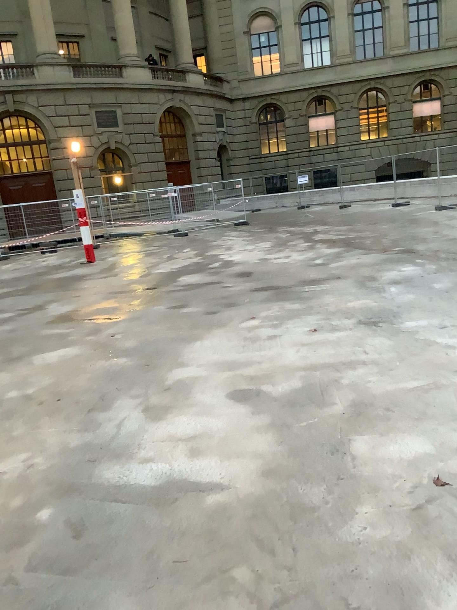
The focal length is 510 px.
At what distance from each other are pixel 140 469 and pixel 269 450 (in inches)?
28.6

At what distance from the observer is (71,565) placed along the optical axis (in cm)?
217

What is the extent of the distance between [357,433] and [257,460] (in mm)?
595

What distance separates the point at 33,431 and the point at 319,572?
7.37 feet

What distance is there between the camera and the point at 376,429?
2887mm

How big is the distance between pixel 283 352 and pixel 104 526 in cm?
230

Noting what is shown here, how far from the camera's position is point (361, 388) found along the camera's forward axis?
3.43 m

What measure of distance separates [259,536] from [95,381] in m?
2.36

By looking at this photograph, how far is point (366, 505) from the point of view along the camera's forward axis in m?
2.29

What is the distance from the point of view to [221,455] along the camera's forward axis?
2.86 metres

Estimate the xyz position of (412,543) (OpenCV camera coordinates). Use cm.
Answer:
(74, 99, 204)

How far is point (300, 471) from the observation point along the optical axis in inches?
103

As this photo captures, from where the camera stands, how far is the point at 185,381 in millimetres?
3959

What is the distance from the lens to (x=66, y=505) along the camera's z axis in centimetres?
259

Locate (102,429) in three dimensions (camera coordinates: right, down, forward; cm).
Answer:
(-83, 86, 334)

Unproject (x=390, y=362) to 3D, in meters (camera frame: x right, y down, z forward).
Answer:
(1.23, 0.48, 3.82)

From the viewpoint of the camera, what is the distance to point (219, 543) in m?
2.19
